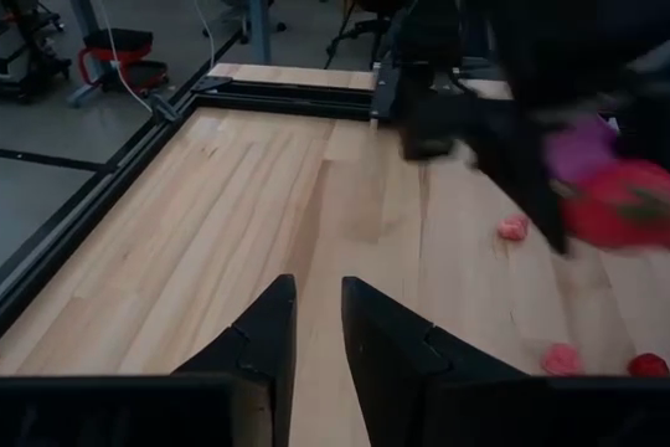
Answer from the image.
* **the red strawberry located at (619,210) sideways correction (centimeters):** 15.9 right
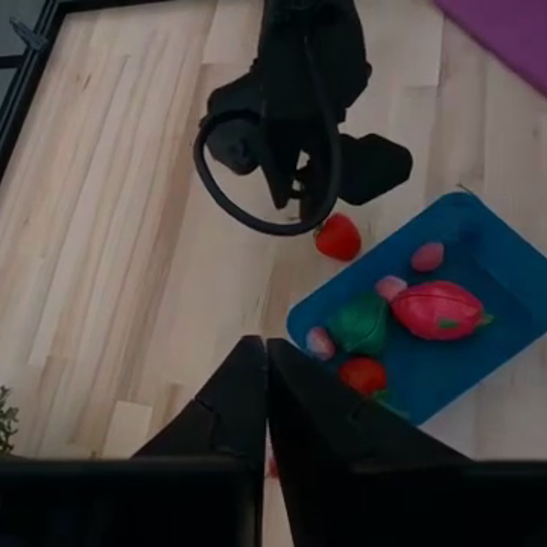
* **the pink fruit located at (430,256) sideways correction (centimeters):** 17.5 right
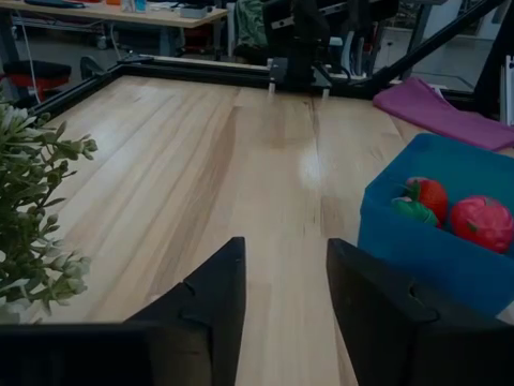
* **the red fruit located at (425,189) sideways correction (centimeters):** 13.9 right
